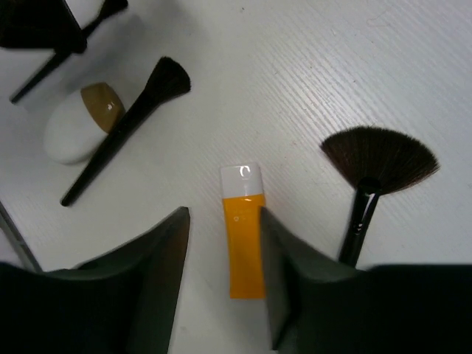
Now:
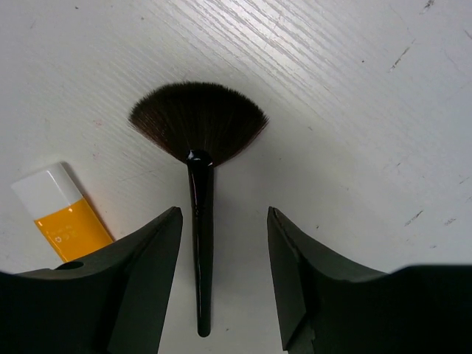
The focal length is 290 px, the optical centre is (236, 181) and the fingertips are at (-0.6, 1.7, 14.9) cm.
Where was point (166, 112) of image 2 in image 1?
[356, 144]
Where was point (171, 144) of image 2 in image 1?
[351, 169]
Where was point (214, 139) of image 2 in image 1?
[390, 172]
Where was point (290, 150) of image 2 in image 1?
[449, 199]
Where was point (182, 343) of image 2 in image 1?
out of view
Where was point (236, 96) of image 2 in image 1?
[417, 145]
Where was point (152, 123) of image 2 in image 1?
[341, 150]
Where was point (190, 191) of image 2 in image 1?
[351, 209]
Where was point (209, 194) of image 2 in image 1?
[369, 216]
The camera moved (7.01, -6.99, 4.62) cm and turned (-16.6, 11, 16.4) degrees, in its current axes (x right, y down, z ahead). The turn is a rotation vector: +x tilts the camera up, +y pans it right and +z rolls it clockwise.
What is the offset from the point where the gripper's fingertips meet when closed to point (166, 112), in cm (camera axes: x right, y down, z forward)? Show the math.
Same point in image 1: (356, 144)
Lens distortion: small
Corrected for the turn = (356, 144) rotated by (16.6, -11, -16.4) degrees = (276, 31)
Parallax in x = 276 - 166 = 110 px
Pixels from centre = 276 - 236 = 40 px
Depth = (focal length × move right - pixels from centre × move ahead) / parallax = (290 × 7.01 - 40 × 4.62) / 110 = (2032.9 - 184.8) / 110 = 1848.1 / 110 = 16.8 cm
Right of the camera = (x - centre x) × depth / focal length = (166 - 236) × 16.8 / 290 = -4.1 cm
Down from the camera = (y - centre y) × depth / focal length = (112 - 181) × 16.8 / 290 = -4.0 cm
From the fingertips = (right, down, depth) - fingertips = (-4.1, -4.0, 16.8) - (-0.6, 1.7, 14.9) = (-3.5, -5.7, 1.9) cm
Between the fingers? no
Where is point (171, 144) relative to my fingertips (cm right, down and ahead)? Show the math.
Same point in image 1: (351, 169)
Lens distortion: small
Corrected for the turn = (351, 169) rotated by (16.6, -11, -16.4) degrees = (276, 60)
Parallax in x = 276 - 171 = 105 px
Pixels from centre = 276 - 236 = 40 px
Depth = (focal length × move right - pixels from centre × move ahead) / parallax = (290 × 7.01 - 40 × 4.62) / 105 = (2032.9 - 184.8) / 105 = 1848.1 / 105 = 17.6 cm
Right of the camera = (x - centre x) × depth / focal length = (171 - 236) × 17.6 / 290 = -3.9 cm
Down from the camera = (y - centre y) × depth / focal length = (144 - 181) × 17.6 / 290 = -2.2 cm
From the fingertips = (right, down, depth) - fingertips = (-3.9, -2.2, 17.6) - (-0.6, 1.7, 14.9) = (-3.3, -3.9, 2.7) cm
Between the fingers? no
